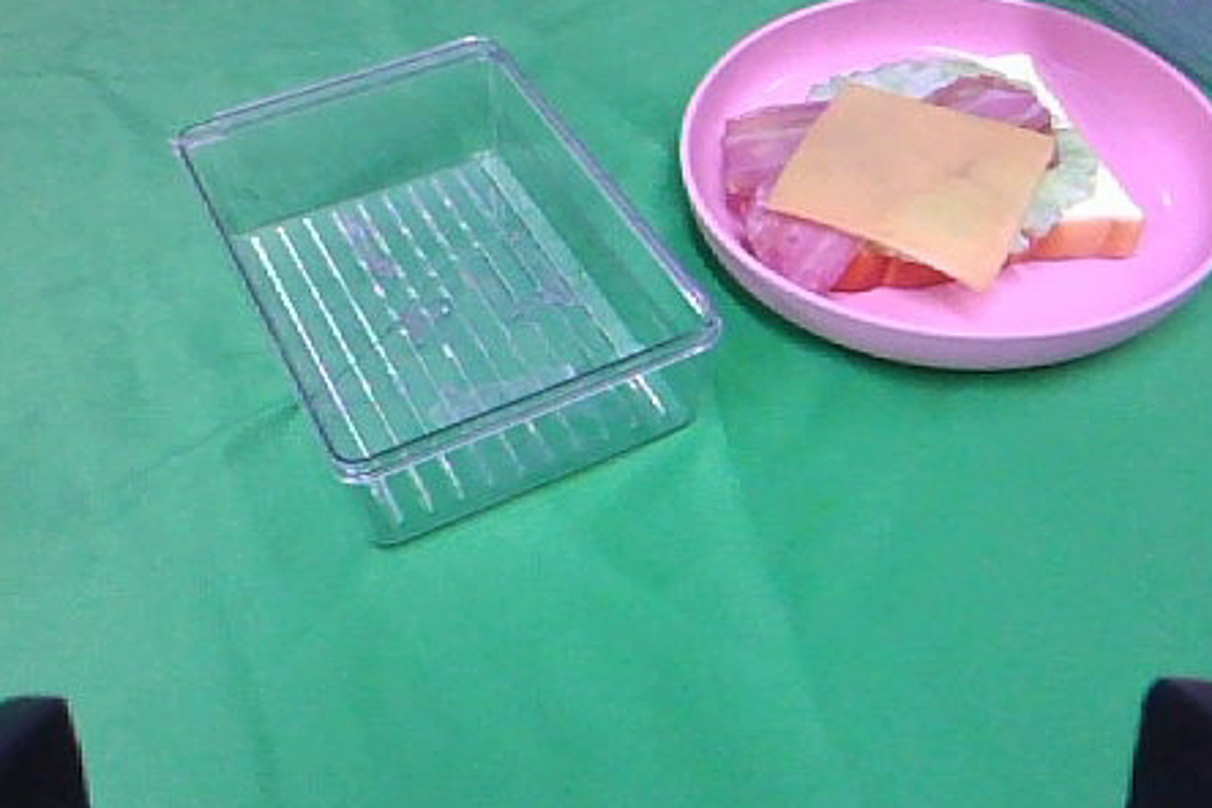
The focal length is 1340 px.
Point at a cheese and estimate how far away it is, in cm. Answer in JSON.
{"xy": [915, 176], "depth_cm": 50.6}
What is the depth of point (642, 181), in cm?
55.7
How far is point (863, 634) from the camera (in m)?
0.413
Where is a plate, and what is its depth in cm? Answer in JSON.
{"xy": [1145, 118], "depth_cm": 54.5}
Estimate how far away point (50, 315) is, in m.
0.515
